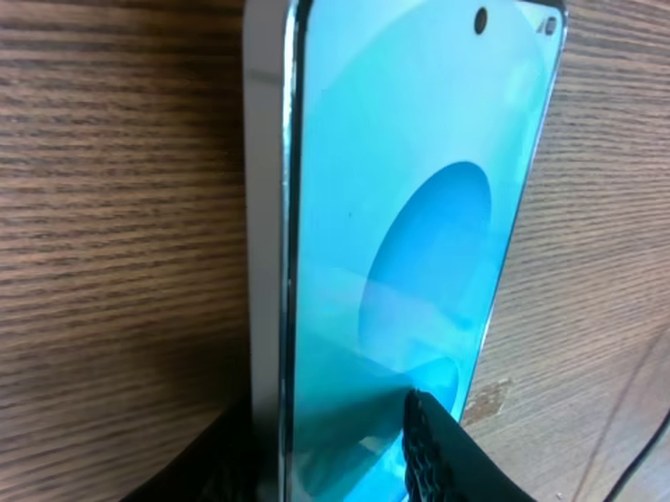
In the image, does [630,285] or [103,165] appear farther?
[630,285]

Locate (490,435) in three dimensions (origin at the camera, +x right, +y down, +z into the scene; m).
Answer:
(0.058, 0.069, 0.166)

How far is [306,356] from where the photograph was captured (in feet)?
0.253

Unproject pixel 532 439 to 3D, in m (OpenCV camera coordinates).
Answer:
(0.084, 0.080, 0.188)

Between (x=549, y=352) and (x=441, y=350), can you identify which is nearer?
(x=441, y=350)

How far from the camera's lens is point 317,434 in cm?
8.7

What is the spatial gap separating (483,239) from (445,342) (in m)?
0.025

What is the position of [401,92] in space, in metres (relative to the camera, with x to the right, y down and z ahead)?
(0.010, -0.024, 0.068)

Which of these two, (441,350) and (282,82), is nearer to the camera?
(282,82)

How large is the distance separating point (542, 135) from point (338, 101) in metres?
0.069

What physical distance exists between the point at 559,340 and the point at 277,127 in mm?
142

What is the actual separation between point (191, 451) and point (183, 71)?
0.181ft

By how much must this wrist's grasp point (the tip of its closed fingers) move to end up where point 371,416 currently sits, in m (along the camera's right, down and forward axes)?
(0.007, 0.001, 0.001)

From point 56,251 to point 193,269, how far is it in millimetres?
21

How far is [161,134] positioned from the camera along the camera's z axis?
0.220ft

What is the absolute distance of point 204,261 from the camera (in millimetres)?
79

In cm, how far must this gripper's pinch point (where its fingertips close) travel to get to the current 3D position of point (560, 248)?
8.5

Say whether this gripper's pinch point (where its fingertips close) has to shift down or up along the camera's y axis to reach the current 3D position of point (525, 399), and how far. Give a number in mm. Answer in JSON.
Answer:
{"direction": "down", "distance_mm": 22}

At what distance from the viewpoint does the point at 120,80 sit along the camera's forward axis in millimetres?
62

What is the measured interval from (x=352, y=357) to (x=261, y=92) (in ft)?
0.162

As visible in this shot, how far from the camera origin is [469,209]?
0.091 meters

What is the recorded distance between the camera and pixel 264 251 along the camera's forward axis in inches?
2.76

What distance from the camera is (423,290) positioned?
9.1 cm

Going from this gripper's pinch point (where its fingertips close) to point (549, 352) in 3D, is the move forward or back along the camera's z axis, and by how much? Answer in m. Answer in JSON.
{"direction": "forward", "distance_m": 0.065}

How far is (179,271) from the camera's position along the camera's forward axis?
78 millimetres

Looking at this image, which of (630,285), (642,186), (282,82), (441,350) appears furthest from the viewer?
(630,285)

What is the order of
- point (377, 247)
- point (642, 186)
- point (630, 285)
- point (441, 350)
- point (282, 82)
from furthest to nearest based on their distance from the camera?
point (630, 285) → point (642, 186) → point (441, 350) → point (377, 247) → point (282, 82)
